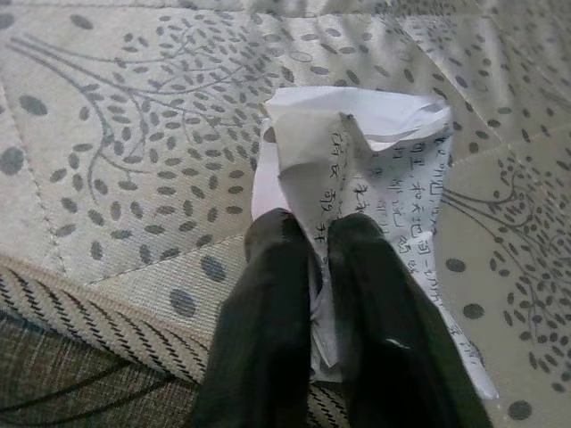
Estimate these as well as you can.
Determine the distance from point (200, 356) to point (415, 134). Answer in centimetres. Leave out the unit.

9.1

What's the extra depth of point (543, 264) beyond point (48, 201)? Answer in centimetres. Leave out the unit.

5.1

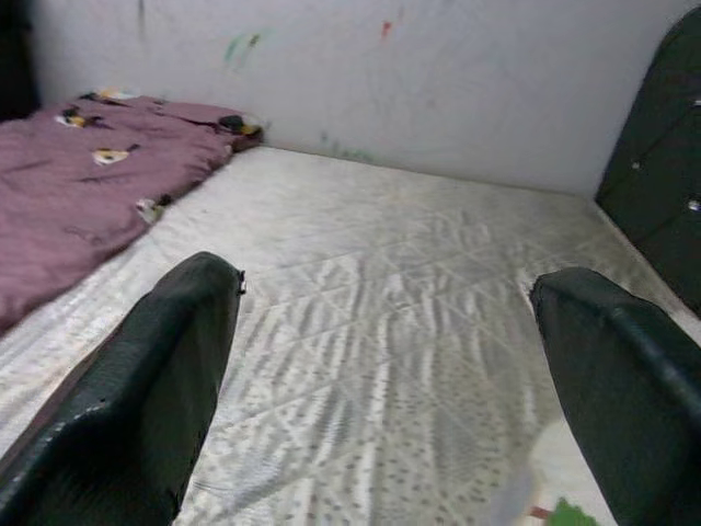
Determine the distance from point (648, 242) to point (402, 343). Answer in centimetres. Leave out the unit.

67.5

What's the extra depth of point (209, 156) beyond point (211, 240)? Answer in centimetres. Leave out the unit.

28.7

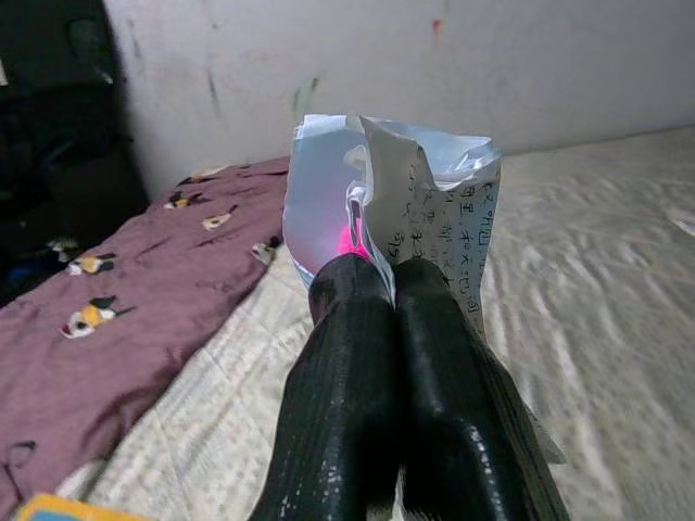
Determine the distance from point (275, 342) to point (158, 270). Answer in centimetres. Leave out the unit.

43.6

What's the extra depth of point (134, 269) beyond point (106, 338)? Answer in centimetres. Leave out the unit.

26.3

